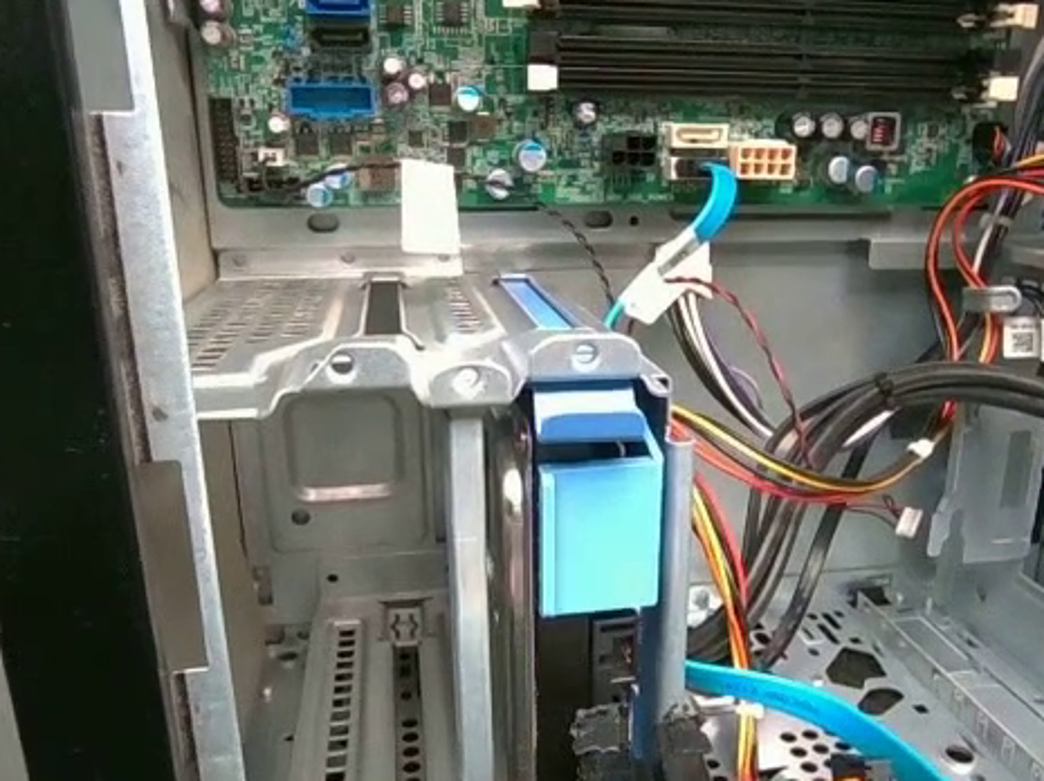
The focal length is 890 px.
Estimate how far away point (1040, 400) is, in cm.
23.9
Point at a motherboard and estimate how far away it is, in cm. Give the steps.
Position in the image: (573, 41)
Opposite edges: (194, 46), (1018, 46)
Size in pixels = 1018 - 194 = 824 px
Physical size ~ 23.9 cm
Distance from the camera = focal length * physical size / size in pixels = 890 * 23.9 / 824 = 25.8 cm
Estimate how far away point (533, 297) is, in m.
0.215
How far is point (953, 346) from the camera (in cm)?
28.8
